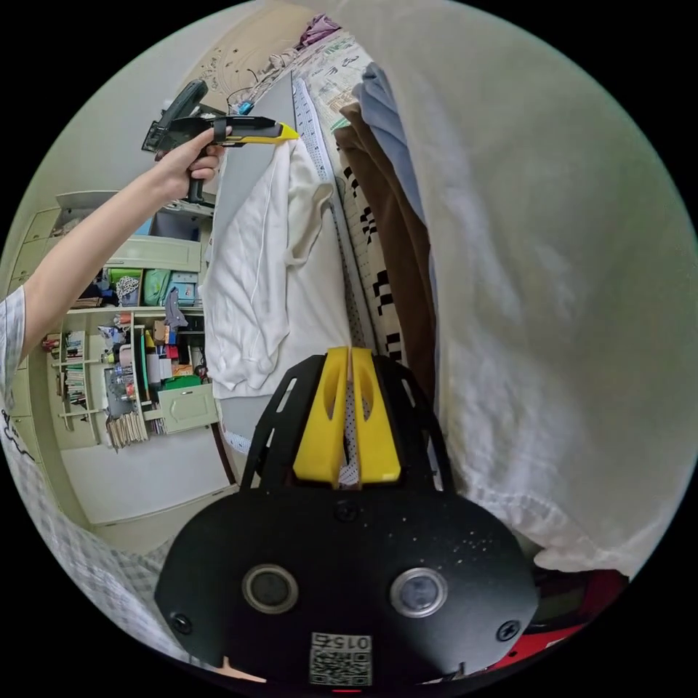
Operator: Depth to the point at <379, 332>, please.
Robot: 21.1 cm
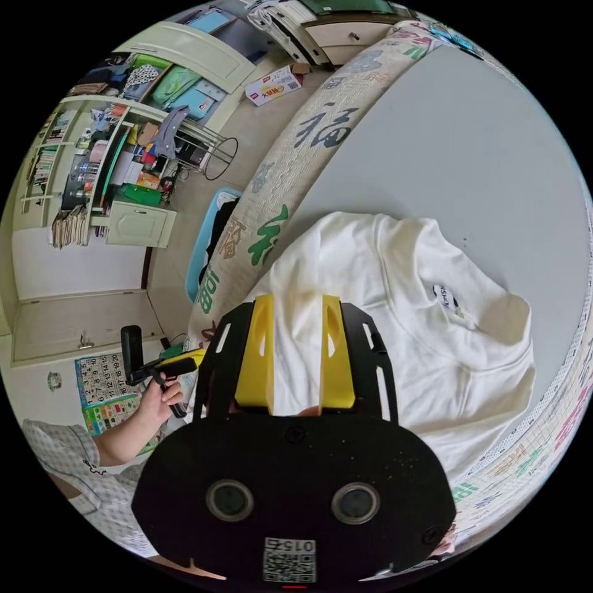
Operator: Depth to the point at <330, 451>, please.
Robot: 4.0 cm
